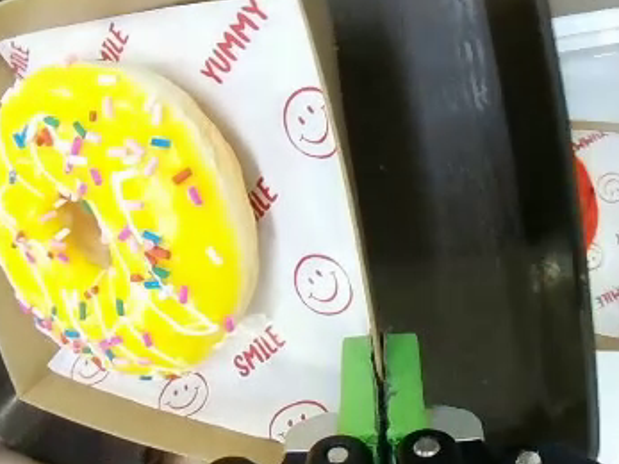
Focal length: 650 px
Do you think the point at (134, 389) or the point at (352, 359) is closer to the camera?
the point at (352, 359)
How far off is the point at (404, 455) from whoever took this picture? Spell it out.
ten centimetres
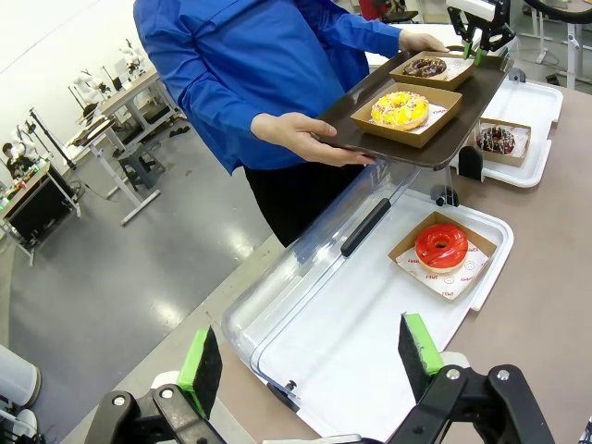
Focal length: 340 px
Do you think the point at (55, 83) or the point at (559, 129) is closer to the camera?
the point at (559, 129)
How far off is the point at (106, 37) from whoever took this picture? Spell it out.
four hundred eight centimetres
